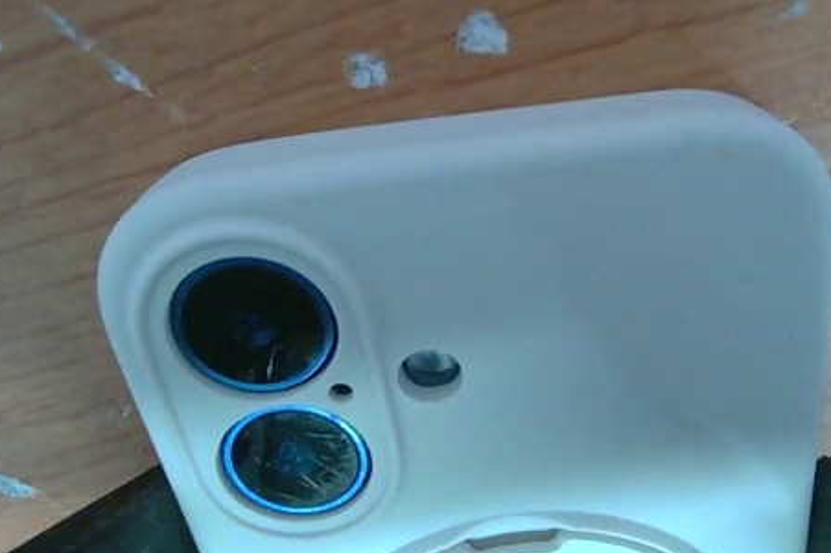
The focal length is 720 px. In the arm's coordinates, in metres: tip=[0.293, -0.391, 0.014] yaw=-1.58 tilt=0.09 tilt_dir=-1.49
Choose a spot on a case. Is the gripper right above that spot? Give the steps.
Case: pixel (559, 255)
Where the gripper would land: (507, 502)
Error right in the picture ≈ 0.005 m
Error up in the picture ≈ 0.039 m
Picture right, in the arm's axes = (cos(yaw), sin(yaw)) = (cos(-1.58), sin(-1.58)) = (-0.009, -1.000)
Picture up, in the arm's axes = (-sin(yaw), cos(yaw)) = (1.000, -0.009)
Move = error right × picture right + error up × picture up = 0.005 × (-0.009, -1.000) + 0.039 × (1.000, -0.009) = (0.039, -0.005) m
Target = tip + move = (0.293, -0.391) + (0.039, -0.005) = (0.332, -0.396) m
Length of the move = √(0.039² + (-0.005)²) = 0.039 m
Lined up (within 0.02 m)? 0.039 ≥ 0.02, so no
